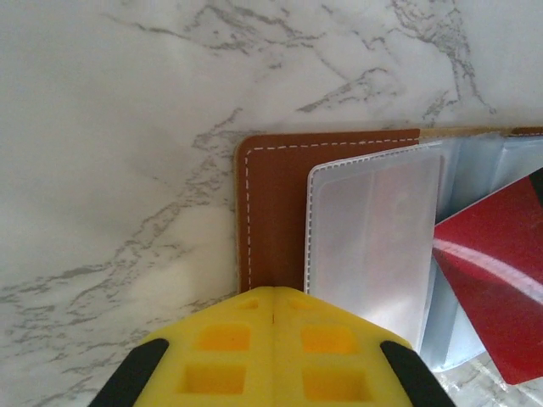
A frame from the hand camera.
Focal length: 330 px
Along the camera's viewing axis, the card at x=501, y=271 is 112 mm out.
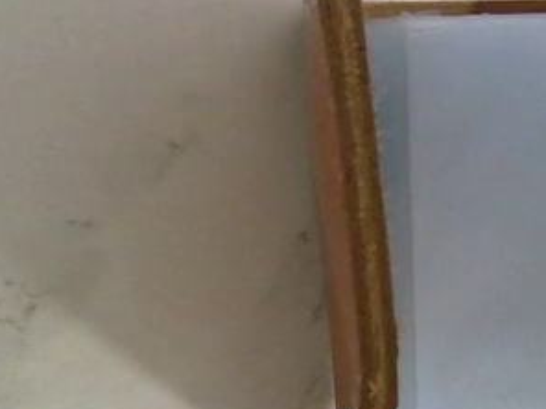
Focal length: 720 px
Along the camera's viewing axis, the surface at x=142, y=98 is 108 mm out.
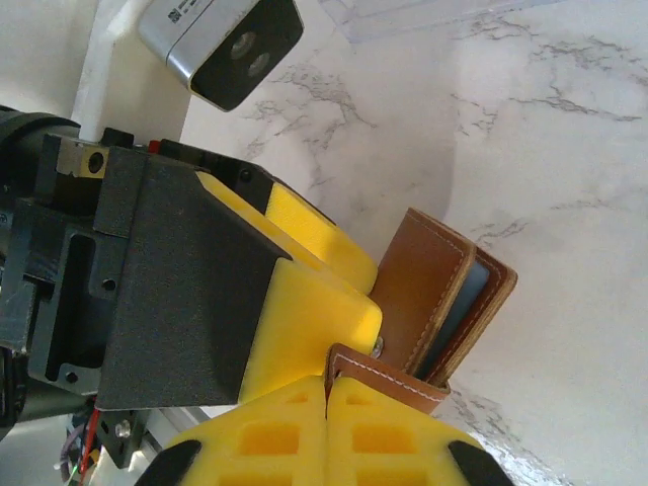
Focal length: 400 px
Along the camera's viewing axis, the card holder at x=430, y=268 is 135 mm out.
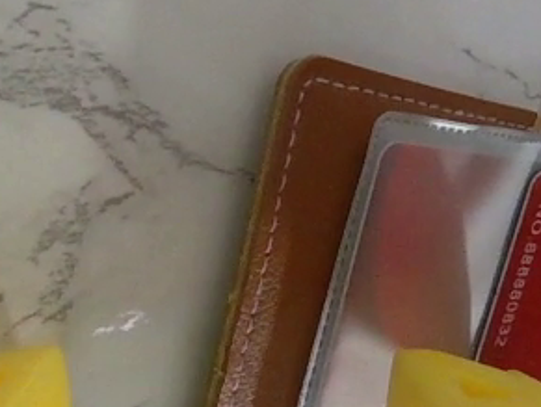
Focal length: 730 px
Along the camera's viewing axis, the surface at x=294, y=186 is 103 mm out.
